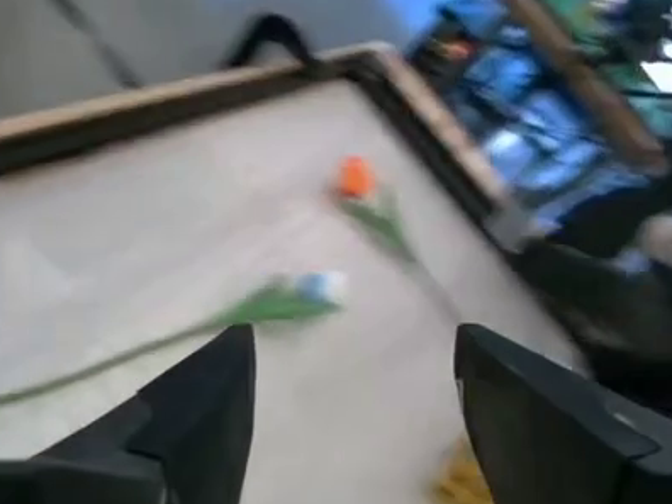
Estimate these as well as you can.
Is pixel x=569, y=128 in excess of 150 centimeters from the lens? Yes.
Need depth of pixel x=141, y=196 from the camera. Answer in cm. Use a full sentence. Pixel x=141, y=196 is at a depth of 43.8 centimeters.
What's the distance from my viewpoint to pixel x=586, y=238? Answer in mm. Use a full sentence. The estimated depth of pixel x=586, y=238 from the camera is 671 millimeters.
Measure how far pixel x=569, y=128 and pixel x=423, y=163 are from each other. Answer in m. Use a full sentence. Pixel x=423, y=163 lies at a distance from pixel x=569, y=128 of about 2.151 meters.
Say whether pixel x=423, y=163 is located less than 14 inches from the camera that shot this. No.
